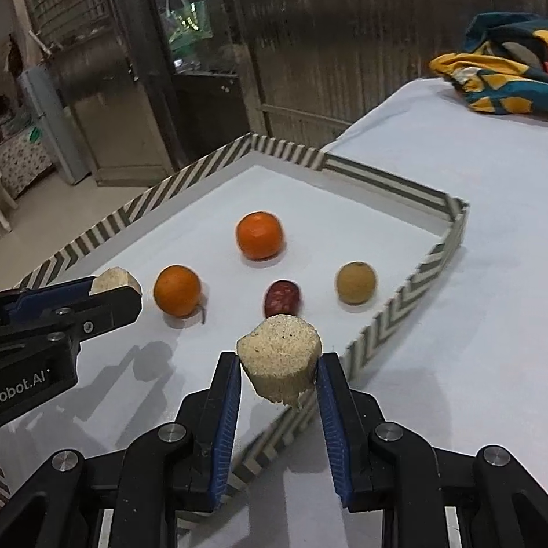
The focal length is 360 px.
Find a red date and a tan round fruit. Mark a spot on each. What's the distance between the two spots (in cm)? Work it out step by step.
Red date: at (282, 299), depth ≈ 20.6 cm
Tan round fruit: at (356, 283), depth ≈ 20.2 cm
Difference in the image plane ≈ 4.3 cm
Depth difference = 20.6 − 20.2 = 0.4 cm
Straight-line distance = √(difference in the image plane² + depth difference²) = √(4.3² + 0.4²) = 4.3 cm
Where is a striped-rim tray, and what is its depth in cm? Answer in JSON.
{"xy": [391, 182], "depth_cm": 24.9}
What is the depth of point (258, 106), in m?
1.127
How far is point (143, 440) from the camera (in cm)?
7.3
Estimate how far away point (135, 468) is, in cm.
6.4
